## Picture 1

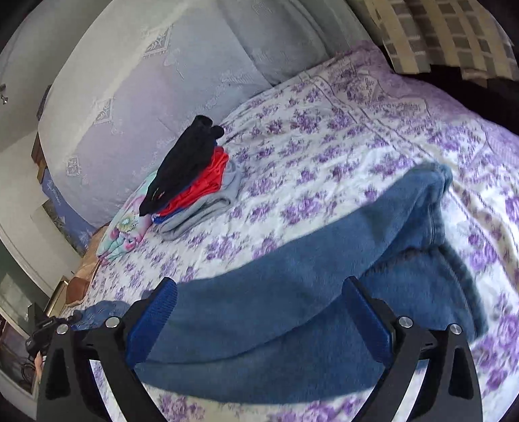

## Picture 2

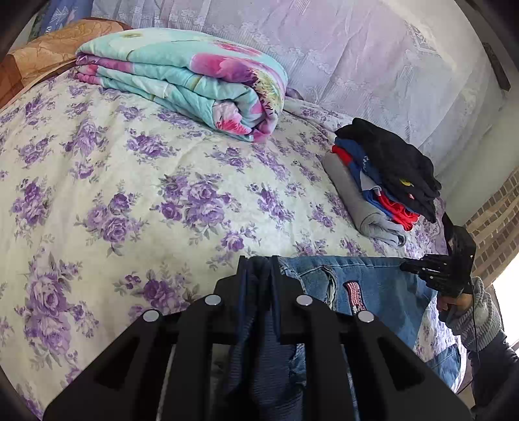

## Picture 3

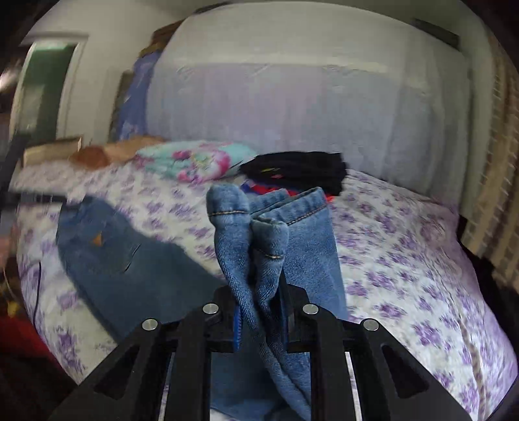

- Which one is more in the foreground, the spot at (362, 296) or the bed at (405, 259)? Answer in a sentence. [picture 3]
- Checking the spot at (362, 296) against the bed at (405, 259), the one with less depth is the spot at (362, 296).
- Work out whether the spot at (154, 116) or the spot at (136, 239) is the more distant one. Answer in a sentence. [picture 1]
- When the spot at (154, 116) and the spot at (136, 239) are compared by camera distance, the farther is the spot at (154, 116).
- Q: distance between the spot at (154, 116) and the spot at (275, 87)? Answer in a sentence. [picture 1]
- Between the spot at (154, 116) and the spot at (275, 87), the distance is 55.0 cm.
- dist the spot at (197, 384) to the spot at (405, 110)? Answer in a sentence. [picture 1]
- The segment joining the spot at (197, 384) and the spot at (405, 110) has a length of 59.8 cm.
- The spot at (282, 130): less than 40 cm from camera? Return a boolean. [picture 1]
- false
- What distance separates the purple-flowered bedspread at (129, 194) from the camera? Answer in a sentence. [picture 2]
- The depth of the purple-flowered bedspread at (129, 194) is 14.3 cm.
